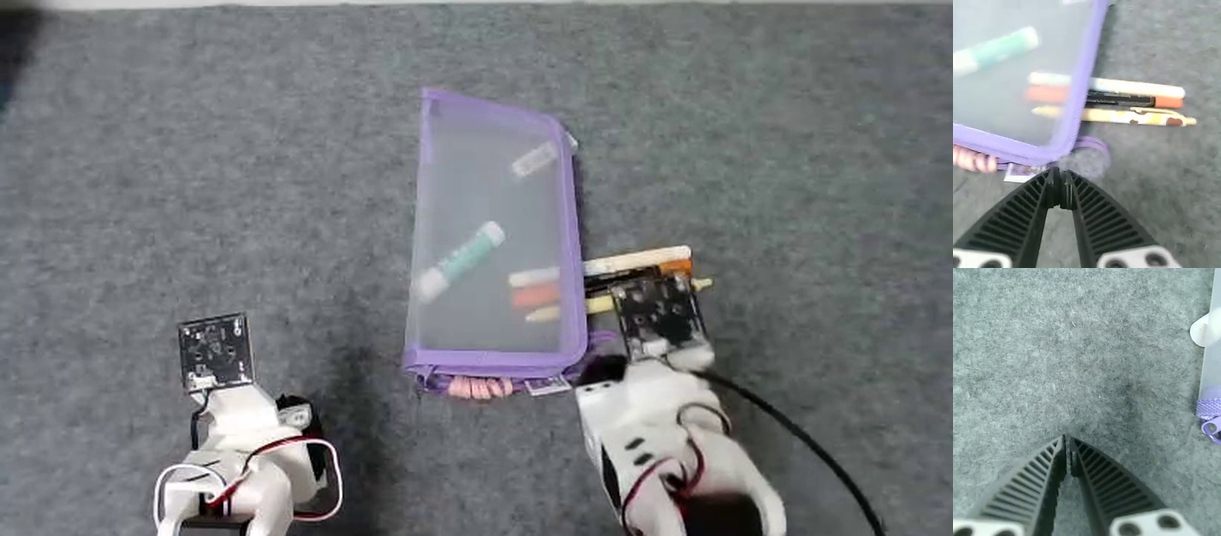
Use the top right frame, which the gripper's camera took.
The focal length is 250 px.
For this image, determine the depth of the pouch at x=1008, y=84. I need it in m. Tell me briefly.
Estimated at 0.233 metres.

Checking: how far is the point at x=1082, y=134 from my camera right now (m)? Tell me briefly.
That's 0.223 metres.

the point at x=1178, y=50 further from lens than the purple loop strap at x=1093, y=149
Yep.

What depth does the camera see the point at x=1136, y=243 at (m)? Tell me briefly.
The depth is 0.082 metres.

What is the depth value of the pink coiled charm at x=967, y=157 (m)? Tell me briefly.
I'd say 0.195 metres.

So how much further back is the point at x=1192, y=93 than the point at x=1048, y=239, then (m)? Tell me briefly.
0.063 metres behind.

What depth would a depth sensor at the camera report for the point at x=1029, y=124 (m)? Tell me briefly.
Looks like 0.220 metres.

